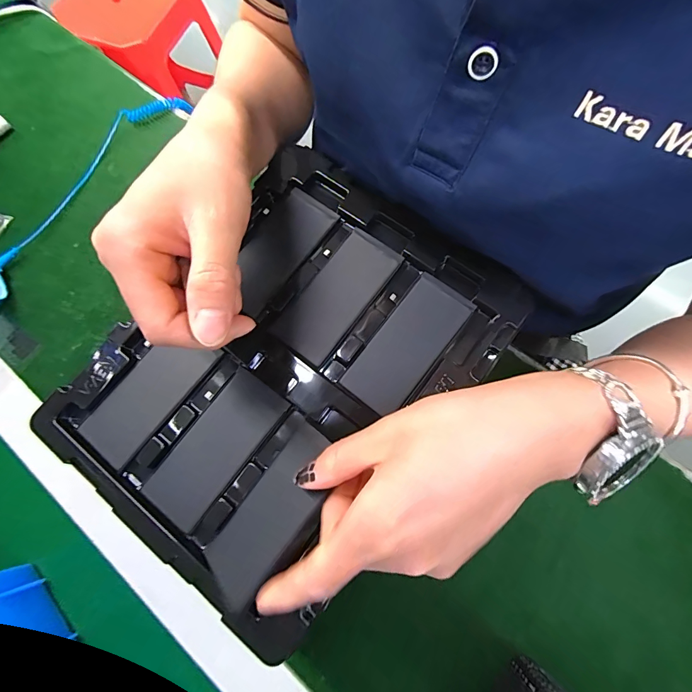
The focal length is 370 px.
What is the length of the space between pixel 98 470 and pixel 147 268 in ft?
0.506

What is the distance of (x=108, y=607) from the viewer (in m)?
0.339

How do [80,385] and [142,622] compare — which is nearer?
[80,385]

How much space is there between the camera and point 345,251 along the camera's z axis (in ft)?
0.886

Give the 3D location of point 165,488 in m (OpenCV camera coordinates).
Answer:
(-0.113, 0.089, 0.234)

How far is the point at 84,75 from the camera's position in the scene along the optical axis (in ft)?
1.390

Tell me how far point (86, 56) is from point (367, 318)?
478mm

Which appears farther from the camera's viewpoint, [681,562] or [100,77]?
[100,77]

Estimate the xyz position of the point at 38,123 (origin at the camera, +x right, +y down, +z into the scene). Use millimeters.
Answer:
(-336, -243, 408)

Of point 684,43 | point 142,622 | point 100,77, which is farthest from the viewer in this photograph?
point 100,77

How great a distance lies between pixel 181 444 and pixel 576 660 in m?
0.301

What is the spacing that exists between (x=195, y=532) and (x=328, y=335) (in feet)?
0.483

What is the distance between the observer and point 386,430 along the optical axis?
18.3 centimetres

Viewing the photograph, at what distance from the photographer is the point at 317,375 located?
9.81 inches

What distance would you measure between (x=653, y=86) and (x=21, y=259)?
47.9 centimetres

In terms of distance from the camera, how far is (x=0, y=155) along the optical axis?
1.324 feet

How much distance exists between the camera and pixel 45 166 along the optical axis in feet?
1.301

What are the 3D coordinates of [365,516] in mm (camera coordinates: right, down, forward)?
(8, 72, 158)

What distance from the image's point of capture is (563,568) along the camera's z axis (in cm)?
27.6

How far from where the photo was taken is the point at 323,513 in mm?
203

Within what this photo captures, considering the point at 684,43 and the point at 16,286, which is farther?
the point at 16,286

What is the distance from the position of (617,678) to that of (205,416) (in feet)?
1.059

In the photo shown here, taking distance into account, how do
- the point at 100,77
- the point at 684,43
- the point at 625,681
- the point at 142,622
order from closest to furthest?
the point at 684,43 < the point at 625,681 < the point at 142,622 < the point at 100,77
